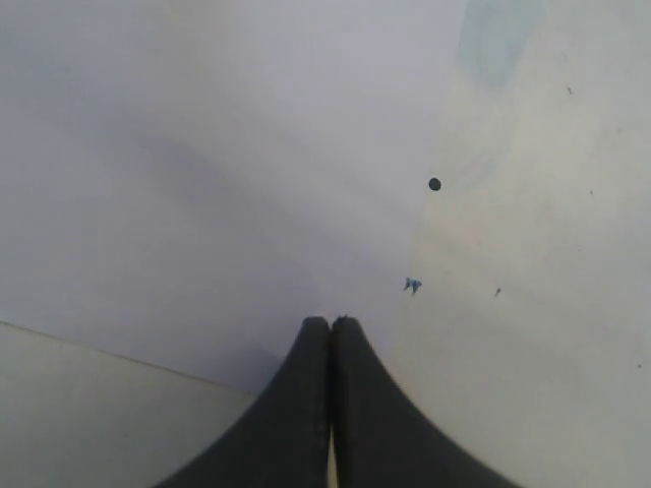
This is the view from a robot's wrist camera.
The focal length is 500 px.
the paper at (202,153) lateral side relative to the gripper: left
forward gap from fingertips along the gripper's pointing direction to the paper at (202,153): 2.6 centimeters
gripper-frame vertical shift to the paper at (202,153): up 4.3 centimeters
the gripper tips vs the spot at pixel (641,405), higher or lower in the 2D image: higher
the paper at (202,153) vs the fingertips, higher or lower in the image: higher
